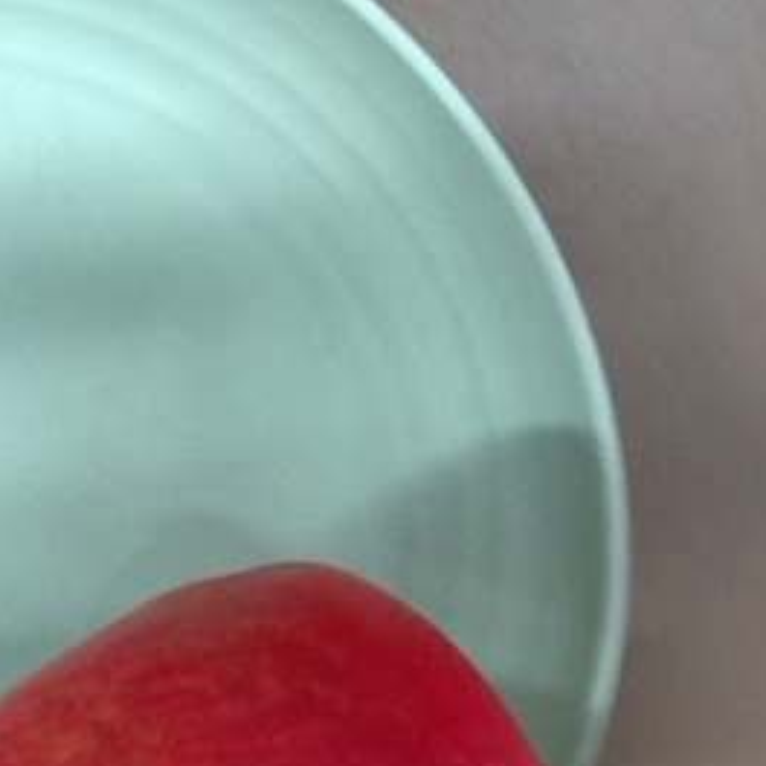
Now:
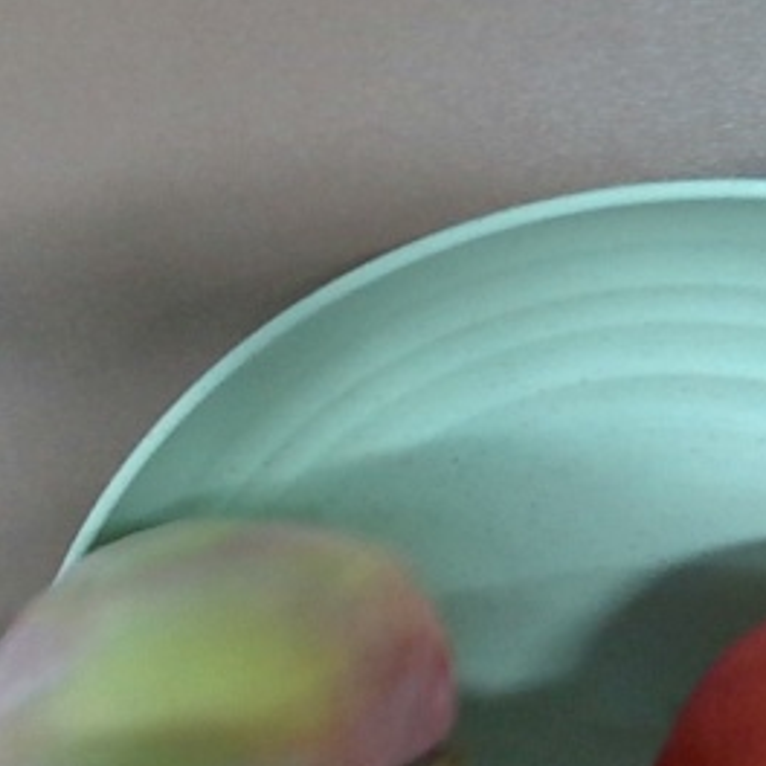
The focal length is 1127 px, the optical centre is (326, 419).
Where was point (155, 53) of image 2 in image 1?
out of view
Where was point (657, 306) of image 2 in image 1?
out of view
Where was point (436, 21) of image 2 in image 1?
out of view
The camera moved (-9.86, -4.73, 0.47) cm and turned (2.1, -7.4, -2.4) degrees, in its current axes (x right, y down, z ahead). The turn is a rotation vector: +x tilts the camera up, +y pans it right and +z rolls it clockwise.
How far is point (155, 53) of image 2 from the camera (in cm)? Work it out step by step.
Match in image 1: out of view, so can't triangulate
Depth by eye: about 20.0 cm
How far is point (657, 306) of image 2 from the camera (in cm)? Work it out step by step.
Match in image 1: out of view, so can't triangulate
Depth by eye: about 18.5 cm
